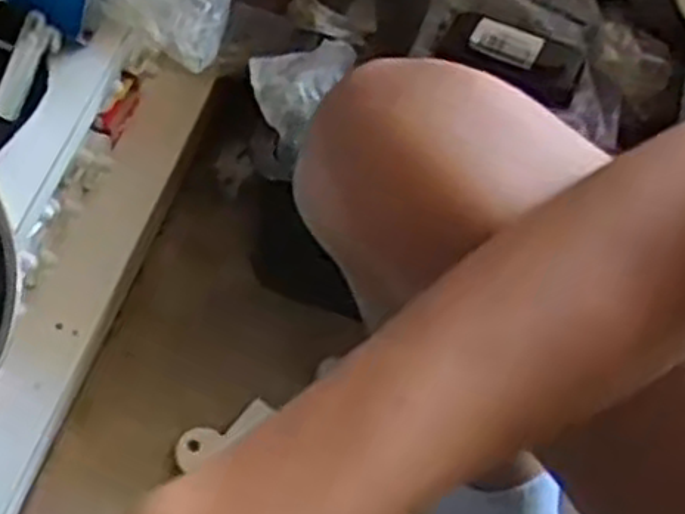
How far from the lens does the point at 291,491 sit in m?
0.271

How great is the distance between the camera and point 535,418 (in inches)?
12.37

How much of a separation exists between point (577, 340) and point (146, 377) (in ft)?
1.842

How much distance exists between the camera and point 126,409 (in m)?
0.797

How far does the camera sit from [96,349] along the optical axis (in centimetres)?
78.5

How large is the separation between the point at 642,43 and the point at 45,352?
0.551 m

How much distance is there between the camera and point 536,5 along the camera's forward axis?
32.11 inches

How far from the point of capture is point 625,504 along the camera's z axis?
1.661 feet

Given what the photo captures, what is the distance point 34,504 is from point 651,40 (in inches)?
24.77

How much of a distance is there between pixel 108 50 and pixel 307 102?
0.722ft

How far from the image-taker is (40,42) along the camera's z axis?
49.7 centimetres

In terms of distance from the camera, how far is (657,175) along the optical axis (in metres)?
0.344

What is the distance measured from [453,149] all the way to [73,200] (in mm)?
491

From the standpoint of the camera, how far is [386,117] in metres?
0.392

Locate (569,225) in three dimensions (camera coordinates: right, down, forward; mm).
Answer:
(76, -11, 346)

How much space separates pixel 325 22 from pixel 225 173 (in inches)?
8.02

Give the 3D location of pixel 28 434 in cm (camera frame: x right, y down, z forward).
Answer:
(-24.0, 13.6, 72.8)

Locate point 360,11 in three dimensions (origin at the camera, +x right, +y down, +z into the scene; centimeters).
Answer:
(1.4, -21.0, 83.3)
